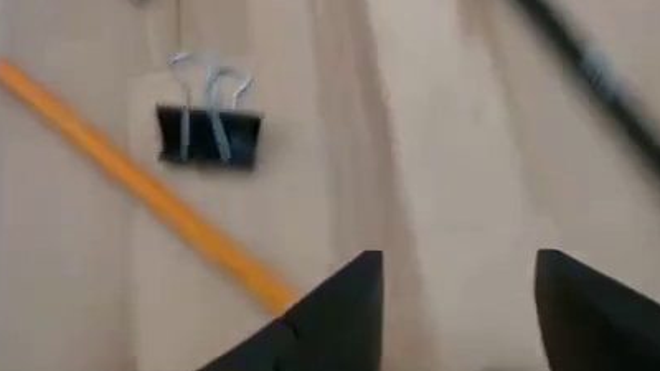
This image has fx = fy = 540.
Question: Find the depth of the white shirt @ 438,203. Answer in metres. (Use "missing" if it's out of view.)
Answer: missing

Question: Give a pixel on the orange pencil, and its distance along the optical axis in metres. (Use "missing" if it's out of view.)
Answer: 141,178, 0.191 meters

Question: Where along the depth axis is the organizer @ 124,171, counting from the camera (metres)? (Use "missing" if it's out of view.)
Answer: missing

